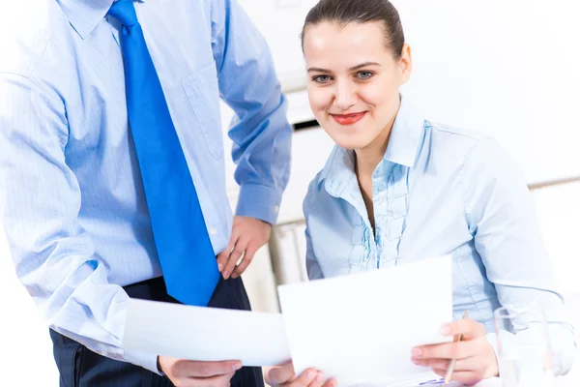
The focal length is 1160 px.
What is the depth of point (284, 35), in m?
2.453
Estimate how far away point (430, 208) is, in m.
1.741
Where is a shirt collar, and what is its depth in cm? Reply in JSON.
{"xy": [393, 152], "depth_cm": 175.6}
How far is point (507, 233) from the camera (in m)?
1.684
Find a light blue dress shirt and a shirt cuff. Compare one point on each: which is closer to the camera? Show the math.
Light blue dress shirt: pixel (441, 222), depth ≈ 173.4 cm
Shirt cuff: pixel (259, 202), depth ≈ 203.4 cm
Depths: 173.4 < 203.4
Closer: light blue dress shirt
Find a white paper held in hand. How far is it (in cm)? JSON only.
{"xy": [206, 334], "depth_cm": 142.7}
